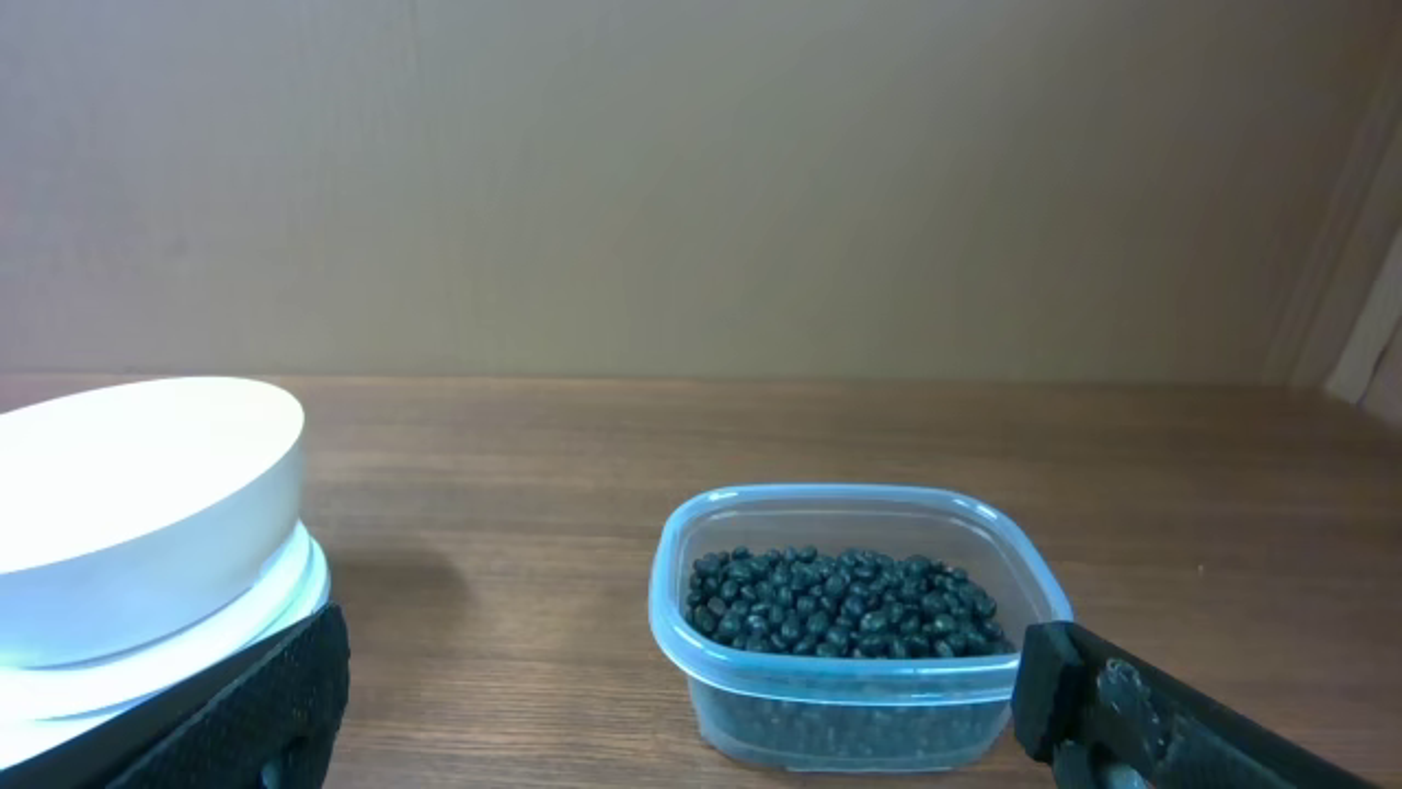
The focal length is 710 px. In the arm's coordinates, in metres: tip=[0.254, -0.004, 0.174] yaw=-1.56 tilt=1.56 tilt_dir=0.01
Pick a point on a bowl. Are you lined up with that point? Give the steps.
Bowl: pixel (154, 463)
Going straight down, the gripper lands: below the picture
Offset right in the picture ≈ -0.295 m
Offset up in the picture ≈ 0.255 m
Picture right, in the arm's axes = (cos(yaw), sin(yaw)) = (cos(-1.56), sin(-1.56)) = (0.011, -1.000)
Picture up, in the arm's axes = (-sin(yaw), cos(yaw)) = (1.000, 0.011)
Move = offset right × picture right + offset up × picture up = -0.295 × (0.011, -1.000) + 0.255 × (1.000, 0.011) = (0.252, 0.298) m
New position = tip + move = (0.254, -0.004) + (0.252, 0.298) = (0.506, 0.294) m
Distance to move = √(0.252² + 0.298²) = 0.390 m
Lined up (within 0.02 m)? 0.390 ≥ 0.02, so no
